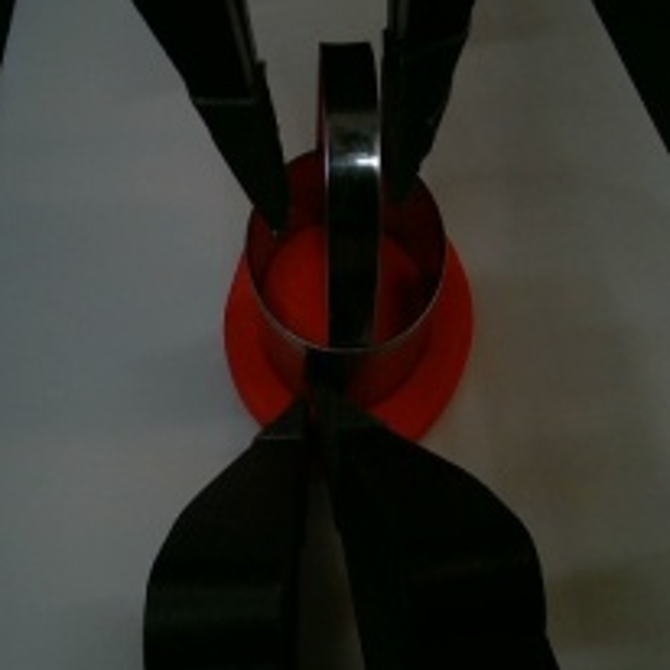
In camera coordinates, pixel (339,600) has a depth of 12.8 centimetres.
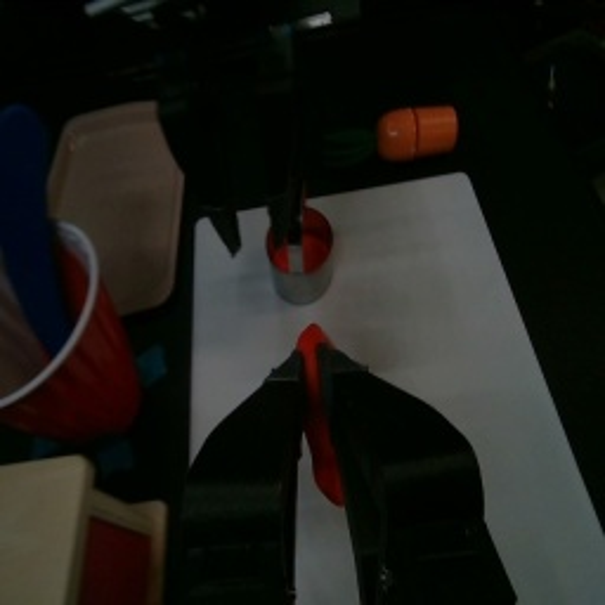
In camera coordinates, pixel (301,561) has a depth of 22.2 centimetres.
